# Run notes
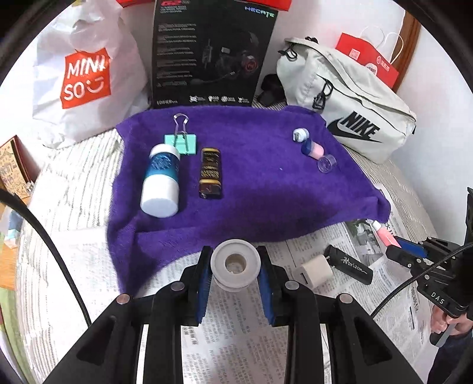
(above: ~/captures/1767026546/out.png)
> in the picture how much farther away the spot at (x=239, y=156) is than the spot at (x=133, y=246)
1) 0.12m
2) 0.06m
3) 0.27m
1) 0.12m
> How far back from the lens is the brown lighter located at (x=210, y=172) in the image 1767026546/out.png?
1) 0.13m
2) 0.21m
2) 0.21m
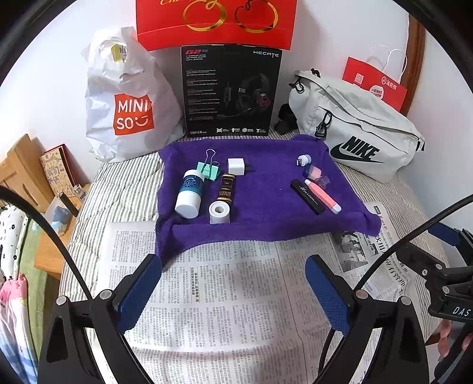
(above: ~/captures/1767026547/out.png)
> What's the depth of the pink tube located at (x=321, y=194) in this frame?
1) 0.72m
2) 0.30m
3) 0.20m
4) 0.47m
2) 0.30m
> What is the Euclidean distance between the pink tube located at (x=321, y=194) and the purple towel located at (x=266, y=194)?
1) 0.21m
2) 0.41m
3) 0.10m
3) 0.10m
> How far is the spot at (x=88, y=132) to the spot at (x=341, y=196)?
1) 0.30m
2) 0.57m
2) 0.57m
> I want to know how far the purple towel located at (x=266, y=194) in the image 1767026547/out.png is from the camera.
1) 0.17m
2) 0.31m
2) 0.31m
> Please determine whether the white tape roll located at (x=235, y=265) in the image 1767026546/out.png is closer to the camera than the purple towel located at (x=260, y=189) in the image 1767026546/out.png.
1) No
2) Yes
2) Yes
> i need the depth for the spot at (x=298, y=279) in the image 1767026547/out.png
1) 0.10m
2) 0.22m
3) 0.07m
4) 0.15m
2) 0.22m
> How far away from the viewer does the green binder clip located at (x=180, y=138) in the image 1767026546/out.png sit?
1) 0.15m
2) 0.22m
2) 0.22m
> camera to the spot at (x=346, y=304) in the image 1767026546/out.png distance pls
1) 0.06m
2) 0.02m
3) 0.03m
1) 0.06m
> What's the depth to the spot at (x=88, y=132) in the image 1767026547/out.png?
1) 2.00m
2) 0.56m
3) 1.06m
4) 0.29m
4) 0.29m
